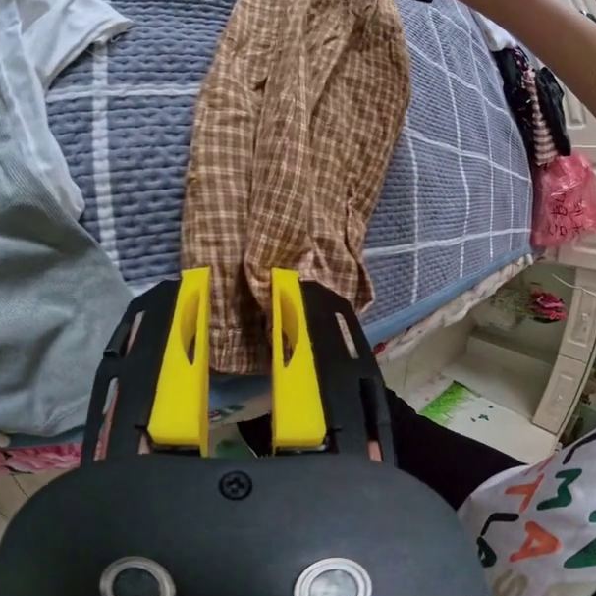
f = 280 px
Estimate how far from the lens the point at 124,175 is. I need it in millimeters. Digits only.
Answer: 157
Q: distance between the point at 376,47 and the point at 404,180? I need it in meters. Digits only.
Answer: 0.170
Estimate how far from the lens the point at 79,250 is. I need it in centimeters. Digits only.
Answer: 14.8
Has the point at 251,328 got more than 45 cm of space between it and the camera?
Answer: Nope.
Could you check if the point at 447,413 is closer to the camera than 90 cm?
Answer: Nope.
